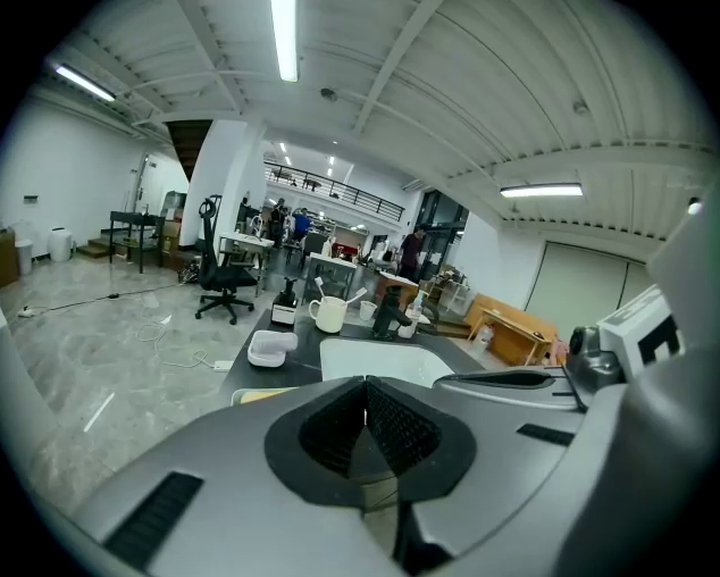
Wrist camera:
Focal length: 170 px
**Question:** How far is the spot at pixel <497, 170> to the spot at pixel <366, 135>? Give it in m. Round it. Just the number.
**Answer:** 2.06

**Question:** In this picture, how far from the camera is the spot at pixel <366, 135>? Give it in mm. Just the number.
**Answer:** 2215

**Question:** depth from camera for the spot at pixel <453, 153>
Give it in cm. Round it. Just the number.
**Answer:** 204

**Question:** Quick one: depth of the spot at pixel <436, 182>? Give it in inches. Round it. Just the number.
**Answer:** 107

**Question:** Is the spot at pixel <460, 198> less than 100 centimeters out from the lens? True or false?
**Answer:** false

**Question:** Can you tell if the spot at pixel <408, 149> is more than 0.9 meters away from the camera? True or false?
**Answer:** true

